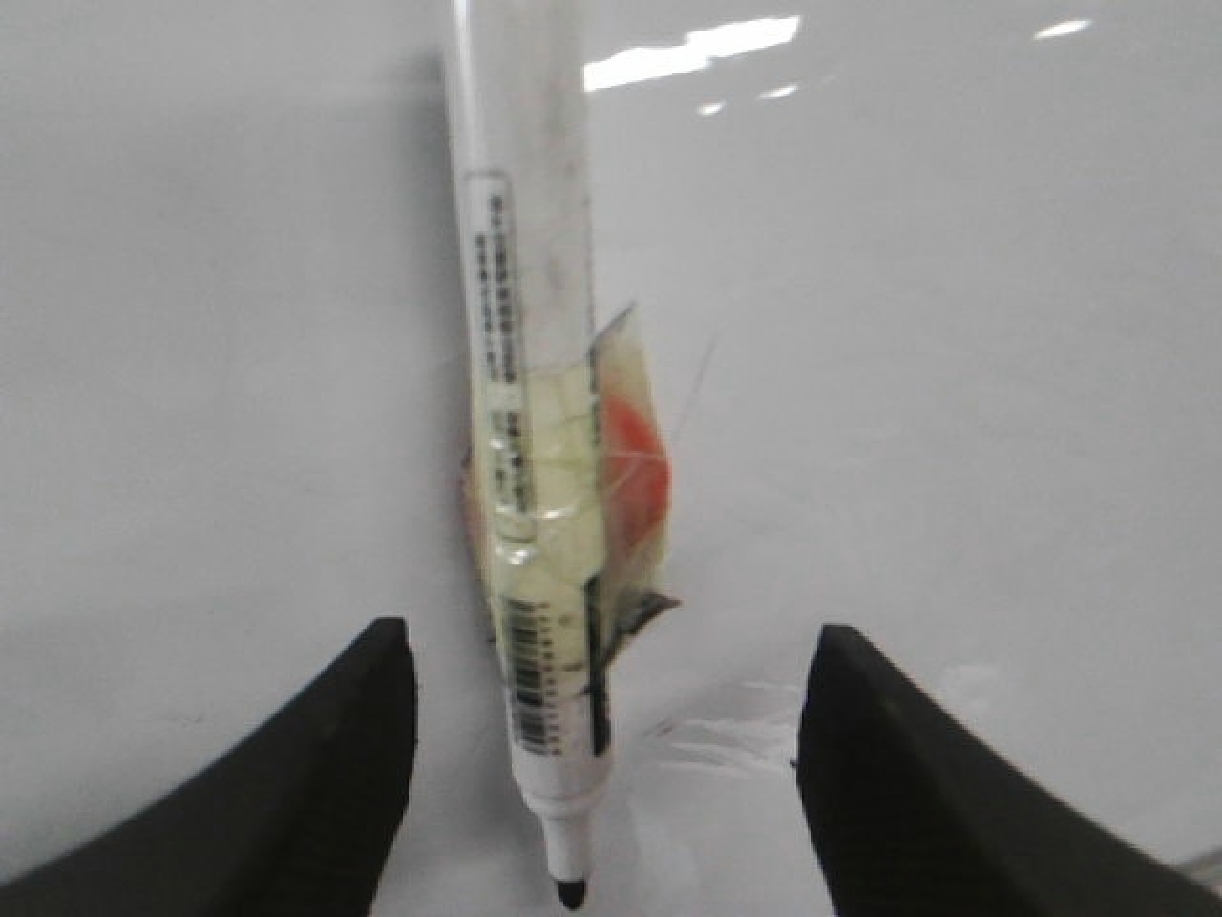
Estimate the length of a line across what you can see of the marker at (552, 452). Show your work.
Real span ~ 1.6 cm
Endpoints: (471, 456), (597, 450)
Apparent span = sqrt((597 - 471)**2 + (456 - 450)**2) = 126 px
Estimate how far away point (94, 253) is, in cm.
11.8
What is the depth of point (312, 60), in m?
0.12
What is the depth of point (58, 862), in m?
0.07
